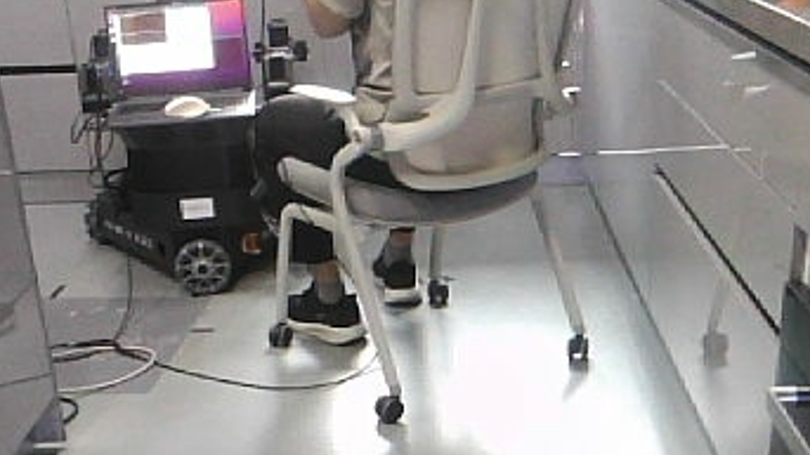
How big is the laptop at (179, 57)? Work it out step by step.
Physical span: about 35.6 cm
Endpoints: (112, 62), (248, 52)
Span in pixels = sqrt((248 - 112)^2 + (62 - 52)^2) = 136 px
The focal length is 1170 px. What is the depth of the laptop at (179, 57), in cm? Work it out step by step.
Depth = focal length * physical span / span in pixels = 1170 * 35.6 / 136 = 306.3 cm
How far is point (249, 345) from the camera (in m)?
2.757
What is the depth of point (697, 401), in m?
2.128
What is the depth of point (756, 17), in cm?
150.7
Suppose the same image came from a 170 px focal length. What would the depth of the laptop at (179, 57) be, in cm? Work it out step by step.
Depth = focal length * physical span / span in pixels = 170 * 35.6 / 136 = 44.5 cm
